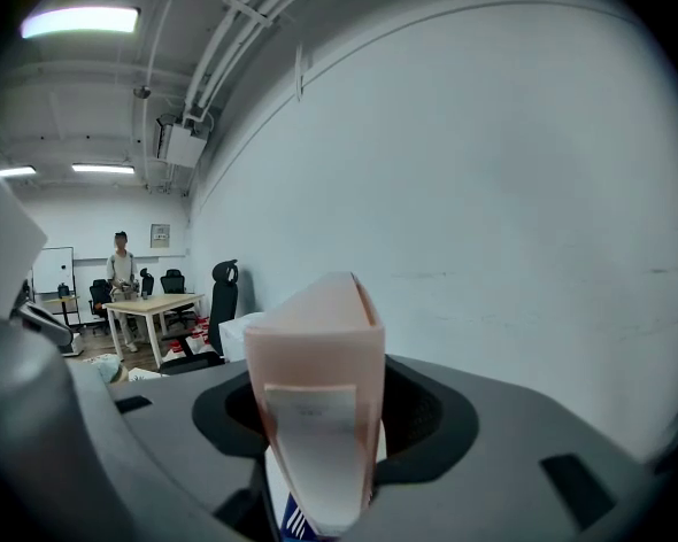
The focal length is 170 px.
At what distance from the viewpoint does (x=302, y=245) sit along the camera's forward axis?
756mm

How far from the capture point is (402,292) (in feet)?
1.615

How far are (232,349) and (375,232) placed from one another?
0.761m

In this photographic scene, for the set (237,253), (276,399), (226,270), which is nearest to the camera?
(276,399)

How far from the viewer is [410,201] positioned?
1.502 feet

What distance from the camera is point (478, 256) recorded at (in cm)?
36.3

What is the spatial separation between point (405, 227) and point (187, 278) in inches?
198.36

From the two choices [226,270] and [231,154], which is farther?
[231,154]

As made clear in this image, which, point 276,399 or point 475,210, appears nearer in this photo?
point 276,399

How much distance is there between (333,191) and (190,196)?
466.7cm

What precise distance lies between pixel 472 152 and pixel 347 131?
455 mm

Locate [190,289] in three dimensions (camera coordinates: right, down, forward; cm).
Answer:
(-364.5, 48.4, 346.3)

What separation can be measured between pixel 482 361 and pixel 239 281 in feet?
4.899

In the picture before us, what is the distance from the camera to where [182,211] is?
11.116 feet

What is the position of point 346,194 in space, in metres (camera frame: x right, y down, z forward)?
(0.028, -0.275, 0.593)

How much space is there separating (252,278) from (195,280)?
111.31 inches

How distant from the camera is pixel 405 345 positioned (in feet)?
1.619

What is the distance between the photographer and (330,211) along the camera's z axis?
64.4 centimetres

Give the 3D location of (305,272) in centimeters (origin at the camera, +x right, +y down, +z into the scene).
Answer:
(-15.0, 0.8, 75.9)

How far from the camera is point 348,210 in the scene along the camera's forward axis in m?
0.593

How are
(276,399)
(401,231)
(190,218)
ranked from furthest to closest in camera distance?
(190,218) > (401,231) > (276,399)

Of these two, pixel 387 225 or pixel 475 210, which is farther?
pixel 387 225

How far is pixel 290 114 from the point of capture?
77.8 cm
